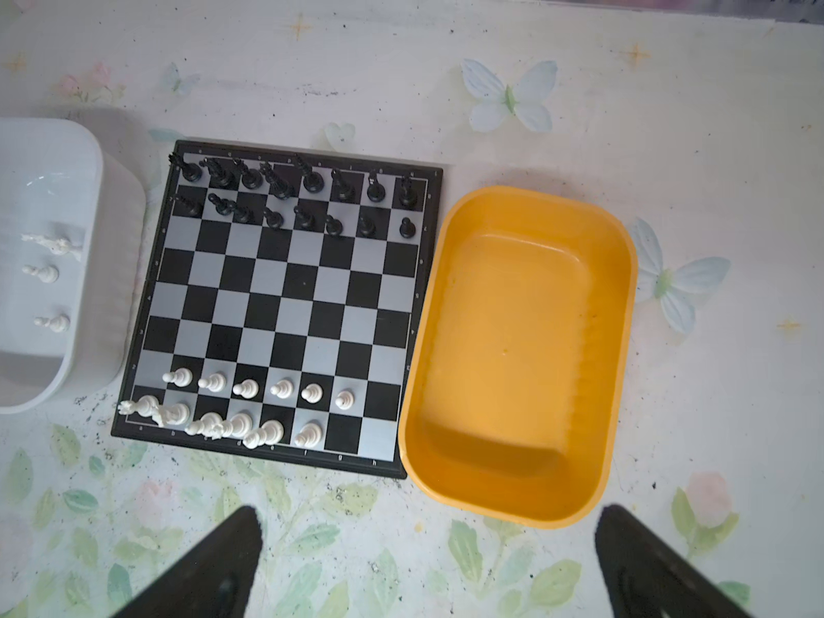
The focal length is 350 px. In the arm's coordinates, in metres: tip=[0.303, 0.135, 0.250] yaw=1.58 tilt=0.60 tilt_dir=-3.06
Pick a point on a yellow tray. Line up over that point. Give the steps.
Yellow tray: pixel (512, 400)
Spot straight below the gripper: (437, 418)
Gap right in the picture ≈ 0.072 m
Gap up in the picture ≈ 0.015 m
Picture right, in the arm's axes = (cos(yaw), sin(yaw)) = (cos(1.58), sin(1.58)) = (-0.009, 1.000)
Picture up, in the arm's axes = (-sin(yaw), cos(yaw)) = (-1.000, -0.009)
Move = gap right * picture right + gap up * picture up = 0.072 * (-0.009, 1.000) + 0.015 * (-1.000, -0.009) = (-0.016, 0.072) m
New position = tip + move = (0.303, 0.135) + (-0.016, 0.072) = (0.287, 0.207) m
Distance to move = sqrt((-0.016)^2 + 0.072^2) = 0.074 m
Lined up already (within 0.02 m)? 0.074 >= 0.02, so no
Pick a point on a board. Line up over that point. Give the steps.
Board: pixel (264, 303)
Spot straight below the gripper: (437, 418)
Gap right in the picture ≈ -0.166 m
Gap up in the picture ≈ 0.104 m
Picture right, in the arm's axes = (cos(yaw), sin(yaw)) = (cos(1.58), sin(1.58)) = (-0.009, 1.000)
Picture up, in the arm's axes = (-sin(yaw), cos(yaw)) = (-1.000, -0.009)
Move = gap right * picture right + gap up * picture up = -0.166 * (-0.009, 1.000) + 0.104 * (-1.000, -0.009) = (-0.103, -0.167) m
New position = tip + move = (0.303, 0.135) + (-0.103, -0.167) = (0.200, -0.032) m
Distance to move = sqrt((-0.103)^2 + (-0.167)^2) = 0.196 m
Lined up already (within 0.02 m)? 0.196 >= 0.02, so no
